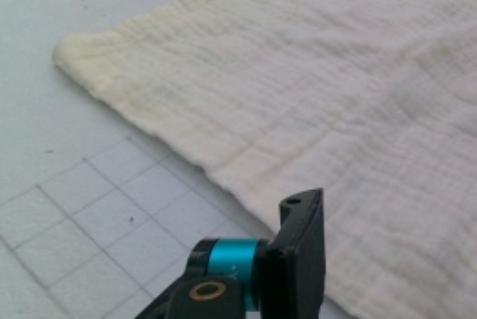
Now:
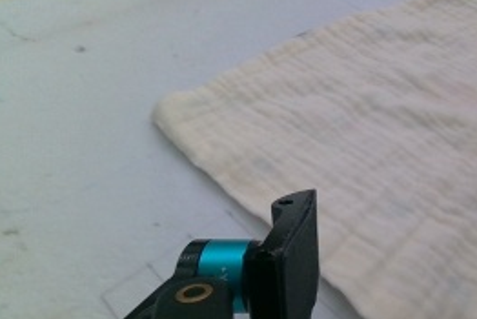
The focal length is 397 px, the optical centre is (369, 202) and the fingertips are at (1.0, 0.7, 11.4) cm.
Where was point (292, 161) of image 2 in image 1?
[196, 89]
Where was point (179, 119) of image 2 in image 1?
[79, 56]
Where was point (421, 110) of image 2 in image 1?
[334, 40]
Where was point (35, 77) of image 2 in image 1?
out of view
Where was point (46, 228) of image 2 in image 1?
out of view
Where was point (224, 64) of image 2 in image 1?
[135, 12]
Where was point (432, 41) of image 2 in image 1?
out of view
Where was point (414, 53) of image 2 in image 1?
out of view
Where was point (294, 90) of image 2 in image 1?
[206, 31]
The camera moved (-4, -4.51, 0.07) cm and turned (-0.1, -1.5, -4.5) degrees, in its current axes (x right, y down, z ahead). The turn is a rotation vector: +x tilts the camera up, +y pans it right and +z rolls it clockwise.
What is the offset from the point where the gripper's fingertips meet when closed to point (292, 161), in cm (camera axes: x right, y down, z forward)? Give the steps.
Same point in image 1: (196, 89)
Lens distortion: small
Corrected for the turn = (196, 89) rotated by (0.1, 1.5, 4.5) degrees = (217, 77)
Parallax in y = 77 − 161 = -84 px
Pixels from centre = 77 − 202 = -125 px
Depth = (focal length × move down − pixels from centre × move ahead) ÷ parallax = (397 × (-4.51) − (-125) × 0.07) ÷ (-84) = (-1790.47 − (-8.75)) ÷ (-84) = -1781.72 ÷ (-84) = 21.2 cm
Right of the camera = (x − centre x) × depth ÷ focal length = (292 − 369) × 21.2 ÷ 397 = -4.1 cm
Down from the camera = (y − centre y) × depth ÷ focal length = (161 − 202) × 21.2 ÷ 397 = -2.2 cm
Offset = (right, down, depth) − fingertips = (-4.1, -2.2, 21.2) − (1.0, 0.7, 11.4) = (-5.1, -2.9, 9.8) cm
Is that point where the fingertips would close? no
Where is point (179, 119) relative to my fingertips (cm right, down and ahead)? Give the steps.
Same point in image 1: (79, 56)
Lens distortion: small
Corrected for the turn = (79, 56) rotated by (0.1, 1.5, 4.5) degrees = (106, 36)
Parallax in y = 36 − 119 = -83 px
Pixels from centre = 36 − 202 = -166 px
Depth = (focal length × move down − pixels from centre × move ahead) ÷ parallax = (397 × (-4.51) − (-166) × 0.07) ÷ (-83) = (-1790.47 − (-11.62)) ÷ (-83) = -1778.85 ÷ (-83) = 21.4 cm
Right of the camera ≈ -10.4 cm
Down from the camera ≈ -4.5 cm
Offset = (right, down, depth) − fingertips = (-10.4, -4.5, 21.4) − (1.0, 0.7, 11.4) = (-11.4, -5.2, 10.0) cm
Is that point where the fingertips would close? no
